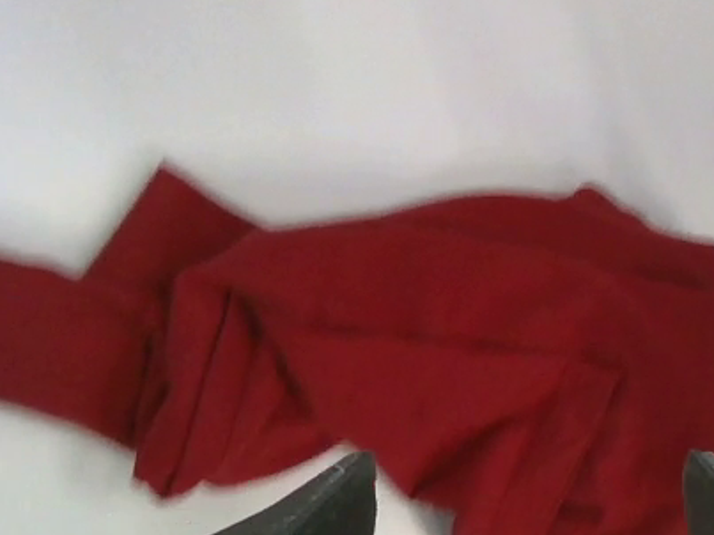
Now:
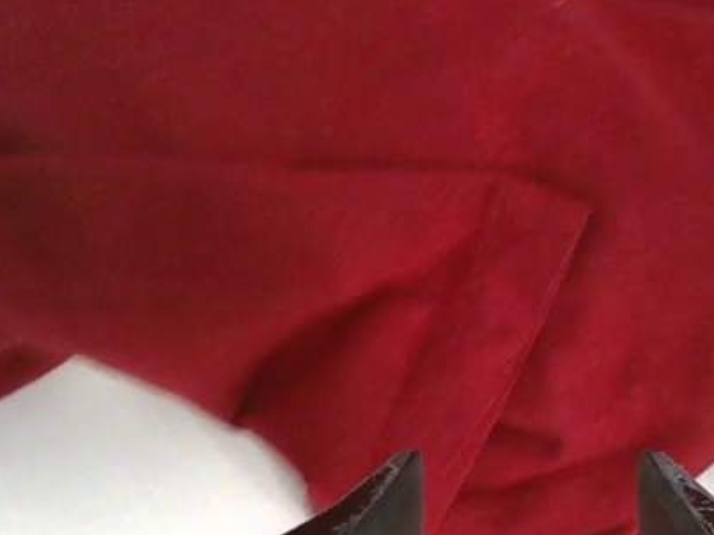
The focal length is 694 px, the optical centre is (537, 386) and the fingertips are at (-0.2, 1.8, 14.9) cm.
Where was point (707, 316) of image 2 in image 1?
[682, 440]
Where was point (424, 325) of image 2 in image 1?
[527, 439]
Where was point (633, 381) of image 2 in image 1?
[641, 477]
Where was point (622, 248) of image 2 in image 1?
[634, 399]
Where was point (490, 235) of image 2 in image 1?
[565, 388]
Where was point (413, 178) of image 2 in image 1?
[526, 357]
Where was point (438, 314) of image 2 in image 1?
[535, 432]
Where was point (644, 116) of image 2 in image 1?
[644, 333]
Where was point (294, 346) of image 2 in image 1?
[453, 449]
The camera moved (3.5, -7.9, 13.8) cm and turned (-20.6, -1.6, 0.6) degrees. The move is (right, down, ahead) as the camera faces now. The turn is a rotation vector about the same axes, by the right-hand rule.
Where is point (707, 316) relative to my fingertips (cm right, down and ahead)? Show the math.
In image 1: (682, 440)
Lens distortion: small
With the camera's turn undone = (682, 440) rotated by (20.6, 1.6, -0.6) degrees = (708, 183)
Parallax in y = 183 - 316 = -133 px
Pixels from centre = 183 - 386 = -203 px
Depth = (focal length × move down - pixels from centre × move ahead) / parallax = (694 × (-7.9) - (-203) × 13.8) / (-133) = (-5482.6 - (-2801.4)) / (-133) = -2681.2 / (-133) = 20.2 cm
Right of the camera = (x - centre x) × depth / focal length = (707 - 537) × 20.2 / 694 = 4.9 cm
Down from the camera = (y - centre y) × depth / focal length = (316 - 386) × 20.2 / 694 = -2.0 cm
From the fingertips = (right, down, depth) - fingertips = (4.9, -2.0, 20.2) - (-0.2, 1.8, 14.9) = (5.1, -3.8, 5.3) cm
Would the fingertips close on that exact spot? no
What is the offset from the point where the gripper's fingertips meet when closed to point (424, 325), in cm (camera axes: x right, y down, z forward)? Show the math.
In image 1: (527, 439)
Lens distortion: small
With the camera's turn undone = (527, 439) rotated by (20.6, 1.6, -0.6) degrees = (546, 184)
Parallax in y = 184 - 325 = -141 px
Pixels from centre = 184 - 386 = -202 px
Depth = (focal length × move down - pixels from centre × move ahead) / parallax = (694 × (-7.9) - (-202) × 13.8) / (-141) = (-5482.6 - (-2787.6)) / (-141) = -2695 / (-141) = 19.1 cm
Right of the camera = (x - centre x) × depth / focal length = (424 - 537) × 19.1 / 694 = -3.1 cm
Down from the camera = (y - centre y) × depth / focal length = (325 - 386) × 19.1 / 694 = -1.7 cm
From the fingertips = (right, down, depth) - fingertips = (-3.1, -1.7, 19.1) - (-0.2, 1.8, 14.9) = (-2.9, -3.5, 4.2) cm
Would the fingertips close on that exact spot? no
